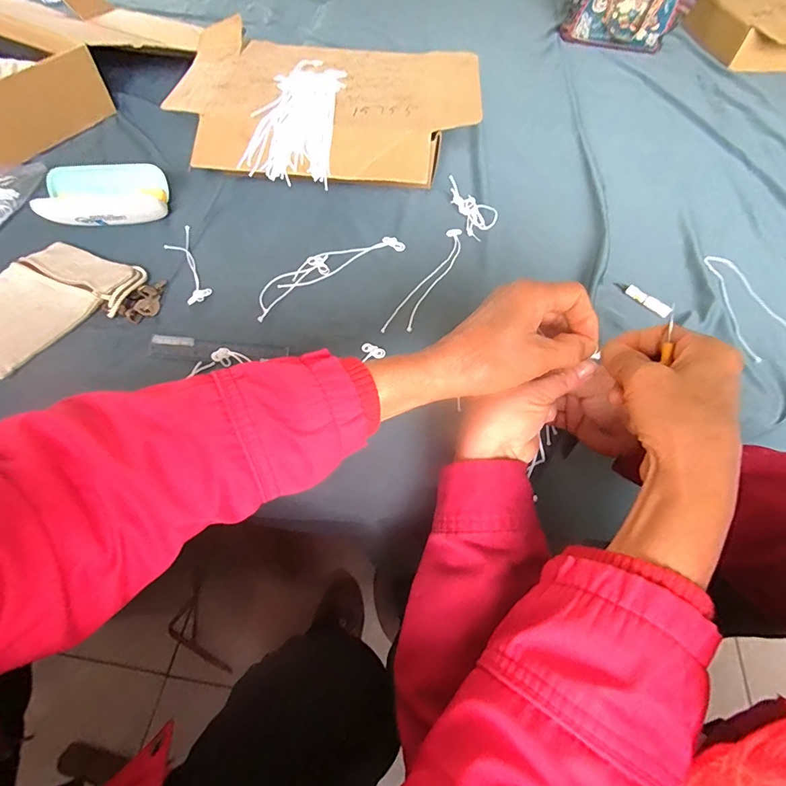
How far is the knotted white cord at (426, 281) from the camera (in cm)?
55.4
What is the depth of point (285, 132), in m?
0.598
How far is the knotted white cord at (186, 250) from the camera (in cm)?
55.5
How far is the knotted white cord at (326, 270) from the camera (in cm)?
54.9
